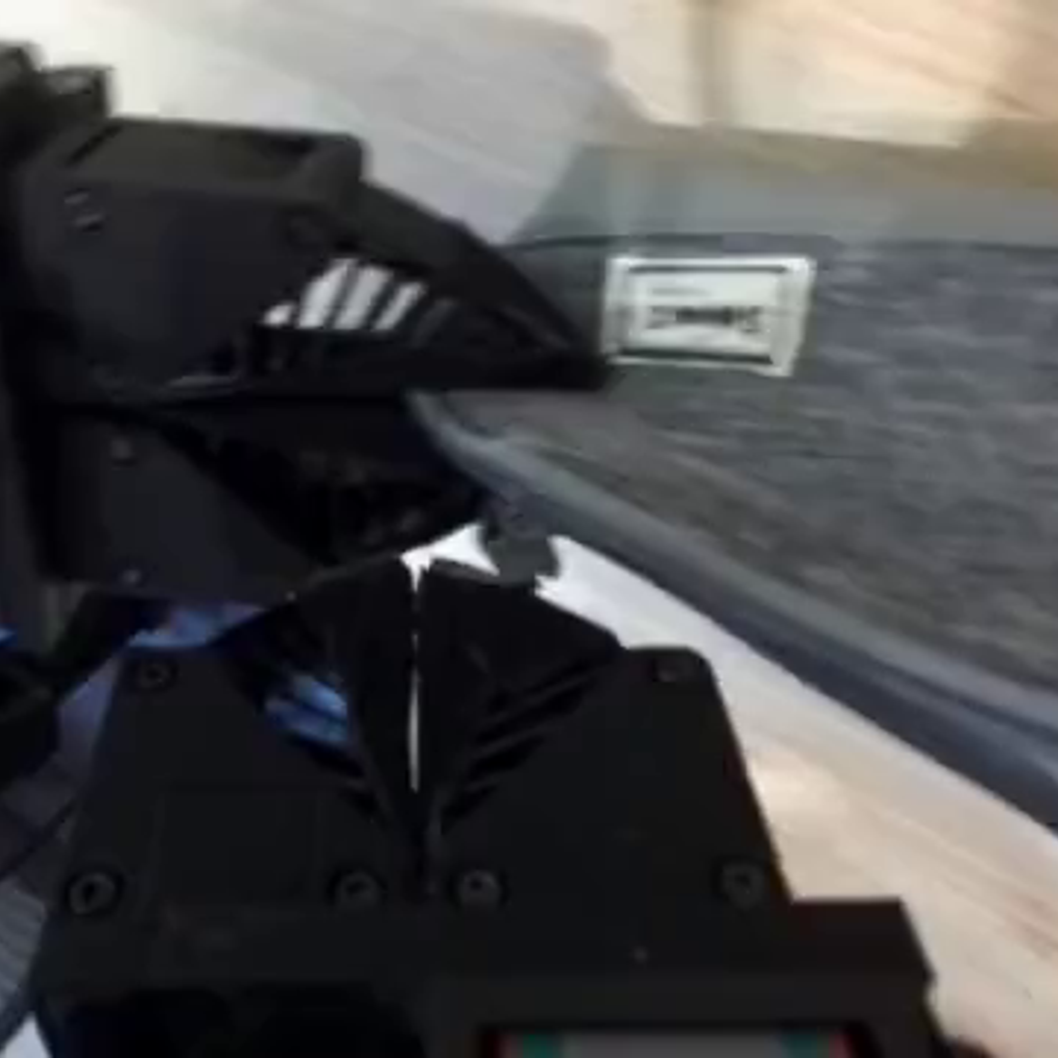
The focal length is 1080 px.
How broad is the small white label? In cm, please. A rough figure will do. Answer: 2 centimetres.
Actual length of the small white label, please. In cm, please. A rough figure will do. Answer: 4 centimetres.
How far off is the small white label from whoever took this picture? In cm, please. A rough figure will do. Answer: 19 centimetres.
